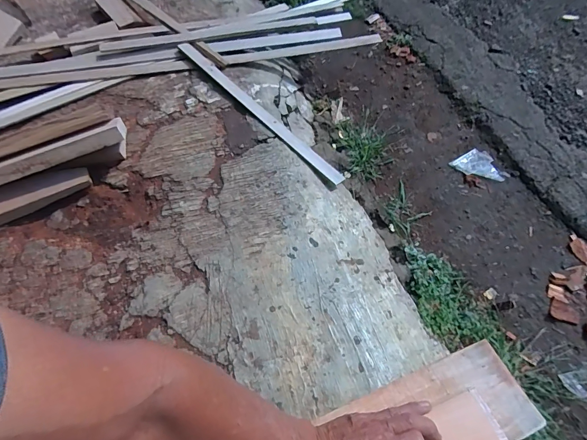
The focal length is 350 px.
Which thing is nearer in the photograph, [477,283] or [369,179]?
[477,283]

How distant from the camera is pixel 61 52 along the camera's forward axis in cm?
89.4

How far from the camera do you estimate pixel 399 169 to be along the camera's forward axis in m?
0.87

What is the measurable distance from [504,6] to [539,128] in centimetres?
68.4

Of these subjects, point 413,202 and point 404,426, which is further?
point 413,202

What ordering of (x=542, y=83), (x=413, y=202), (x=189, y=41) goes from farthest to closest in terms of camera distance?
(x=542, y=83) > (x=189, y=41) > (x=413, y=202)

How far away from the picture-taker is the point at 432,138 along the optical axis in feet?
3.00

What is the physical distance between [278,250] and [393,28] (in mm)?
909

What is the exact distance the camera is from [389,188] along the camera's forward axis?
0.83 metres

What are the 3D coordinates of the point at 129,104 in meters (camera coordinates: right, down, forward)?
(-0.401, -0.282, 0.834)

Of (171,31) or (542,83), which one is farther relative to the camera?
(542,83)

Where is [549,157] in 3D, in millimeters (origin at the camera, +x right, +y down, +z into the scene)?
(607, -149, 857)

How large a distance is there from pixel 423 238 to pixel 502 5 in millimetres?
1086

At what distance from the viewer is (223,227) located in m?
0.65

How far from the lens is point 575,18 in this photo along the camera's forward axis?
1.28 metres

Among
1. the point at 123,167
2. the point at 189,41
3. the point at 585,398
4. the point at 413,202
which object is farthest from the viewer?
the point at 189,41

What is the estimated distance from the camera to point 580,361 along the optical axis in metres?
0.64

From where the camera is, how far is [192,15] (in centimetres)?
100.7

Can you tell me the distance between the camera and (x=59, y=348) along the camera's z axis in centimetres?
20.5

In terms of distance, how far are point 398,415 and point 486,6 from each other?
1.45m

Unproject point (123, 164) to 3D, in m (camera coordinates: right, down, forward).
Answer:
(-0.368, -0.120, 0.738)

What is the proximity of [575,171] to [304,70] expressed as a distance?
744 millimetres

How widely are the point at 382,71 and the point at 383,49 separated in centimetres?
9.8
